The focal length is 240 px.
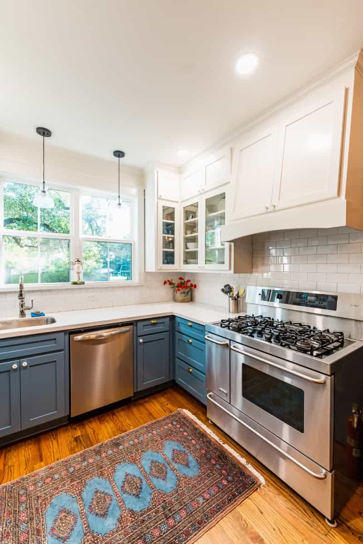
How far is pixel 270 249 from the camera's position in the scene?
7.80ft

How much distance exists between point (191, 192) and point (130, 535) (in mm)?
2920

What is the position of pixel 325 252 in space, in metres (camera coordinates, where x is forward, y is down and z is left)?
(1.95, -0.16, -1.17)

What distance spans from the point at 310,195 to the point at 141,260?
2161 mm

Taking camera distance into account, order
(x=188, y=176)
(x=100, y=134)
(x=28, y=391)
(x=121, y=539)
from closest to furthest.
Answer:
(x=121, y=539)
(x=28, y=391)
(x=100, y=134)
(x=188, y=176)

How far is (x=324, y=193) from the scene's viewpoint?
1.58 meters

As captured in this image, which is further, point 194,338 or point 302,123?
point 194,338

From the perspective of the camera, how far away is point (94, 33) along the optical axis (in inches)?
53.1

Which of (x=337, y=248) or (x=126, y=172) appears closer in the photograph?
(x=337, y=248)

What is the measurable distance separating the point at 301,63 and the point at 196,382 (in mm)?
2673

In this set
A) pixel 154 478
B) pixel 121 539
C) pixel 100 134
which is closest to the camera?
pixel 121 539

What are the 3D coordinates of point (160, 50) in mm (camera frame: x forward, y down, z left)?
(1466, -1357, 129)

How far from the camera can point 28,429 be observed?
1.99m

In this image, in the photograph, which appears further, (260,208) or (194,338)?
(194,338)

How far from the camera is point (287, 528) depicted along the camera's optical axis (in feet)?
4.25

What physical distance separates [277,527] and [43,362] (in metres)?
1.92

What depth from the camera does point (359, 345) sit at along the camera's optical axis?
1.52 m

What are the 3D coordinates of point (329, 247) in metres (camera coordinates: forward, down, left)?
(1.92, -0.19, -1.19)

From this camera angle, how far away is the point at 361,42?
1403 millimetres

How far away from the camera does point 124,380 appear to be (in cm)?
242

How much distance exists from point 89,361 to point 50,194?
75.1 inches

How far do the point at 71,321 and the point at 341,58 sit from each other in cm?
282

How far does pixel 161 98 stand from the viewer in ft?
6.15
